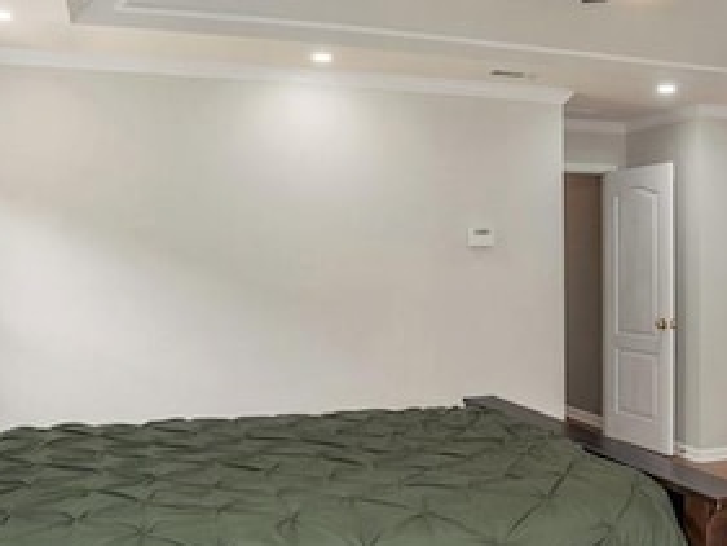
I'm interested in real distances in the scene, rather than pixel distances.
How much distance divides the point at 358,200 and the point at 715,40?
85.6 inches

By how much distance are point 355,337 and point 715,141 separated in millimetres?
2743

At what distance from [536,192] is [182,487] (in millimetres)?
3296

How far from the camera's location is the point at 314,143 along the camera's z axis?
482 cm

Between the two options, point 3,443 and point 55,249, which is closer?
point 3,443

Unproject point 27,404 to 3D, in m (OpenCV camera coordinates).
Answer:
(-1.60, 0.64, 4.56)

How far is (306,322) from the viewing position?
482 centimetres

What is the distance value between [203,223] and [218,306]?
0.44 m

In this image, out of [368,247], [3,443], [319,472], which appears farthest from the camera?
[368,247]

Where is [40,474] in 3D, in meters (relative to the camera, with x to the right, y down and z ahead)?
(-0.89, 0.57, 2.64)

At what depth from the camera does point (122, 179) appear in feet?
15.1

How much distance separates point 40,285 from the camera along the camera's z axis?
455 centimetres

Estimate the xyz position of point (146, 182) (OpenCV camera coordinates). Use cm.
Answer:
(-107, -46, 463)

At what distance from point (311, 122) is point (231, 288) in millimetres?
990

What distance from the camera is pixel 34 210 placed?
454 cm

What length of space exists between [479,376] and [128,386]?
1.91 metres

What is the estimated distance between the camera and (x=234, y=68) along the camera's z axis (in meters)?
4.71

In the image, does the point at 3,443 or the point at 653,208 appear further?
the point at 653,208

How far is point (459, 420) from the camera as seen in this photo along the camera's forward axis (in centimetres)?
331

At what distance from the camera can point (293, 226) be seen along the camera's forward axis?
189 inches

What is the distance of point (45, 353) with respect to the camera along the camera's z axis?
456cm

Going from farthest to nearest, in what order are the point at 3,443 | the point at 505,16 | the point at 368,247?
the point at 368,247 > the point at 505,16 > the point at 3,443
